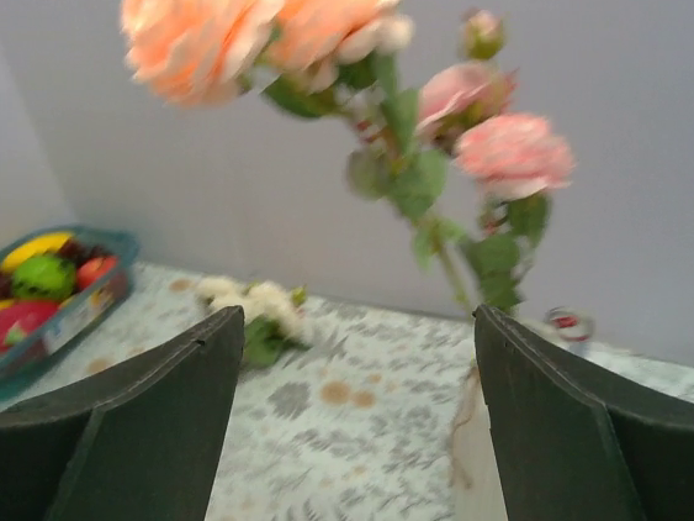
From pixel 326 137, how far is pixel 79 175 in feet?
1.725

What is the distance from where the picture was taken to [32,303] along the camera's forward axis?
71.7 cm

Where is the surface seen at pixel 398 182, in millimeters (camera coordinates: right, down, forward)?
(29, -43, 266)

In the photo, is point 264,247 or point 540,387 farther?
point 264,247

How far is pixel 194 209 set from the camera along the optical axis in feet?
2.783

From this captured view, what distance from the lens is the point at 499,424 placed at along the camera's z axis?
12.2 centimetres

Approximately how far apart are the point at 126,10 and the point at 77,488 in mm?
205

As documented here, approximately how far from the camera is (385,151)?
25.5 cm

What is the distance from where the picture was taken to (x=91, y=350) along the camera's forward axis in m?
0.753

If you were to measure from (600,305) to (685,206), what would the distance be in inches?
6.89

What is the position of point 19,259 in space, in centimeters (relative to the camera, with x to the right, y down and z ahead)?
(-55.4, -0.1, 82.9)

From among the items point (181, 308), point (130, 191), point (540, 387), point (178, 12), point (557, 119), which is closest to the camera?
point (540, 387)

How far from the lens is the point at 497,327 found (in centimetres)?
12.4

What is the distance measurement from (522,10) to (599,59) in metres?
0.099

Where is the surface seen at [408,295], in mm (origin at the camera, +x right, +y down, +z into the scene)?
(99, 56, 779)

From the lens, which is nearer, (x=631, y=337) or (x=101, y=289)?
(x=631, y=337)

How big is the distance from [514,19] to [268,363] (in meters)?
0.534

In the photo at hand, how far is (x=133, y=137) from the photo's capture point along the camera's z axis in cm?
81.0

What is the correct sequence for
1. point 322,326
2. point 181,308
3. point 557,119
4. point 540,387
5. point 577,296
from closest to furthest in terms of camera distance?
1. point 540,387
2. point 557,119
3. point 577,296
4. point 322,326
5. point 181,308

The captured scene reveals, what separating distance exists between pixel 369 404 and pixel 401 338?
0.128 m

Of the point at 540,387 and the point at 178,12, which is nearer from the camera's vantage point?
the point at 540,387

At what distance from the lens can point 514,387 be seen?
4.34 inches

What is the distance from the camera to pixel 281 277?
2.822 feet
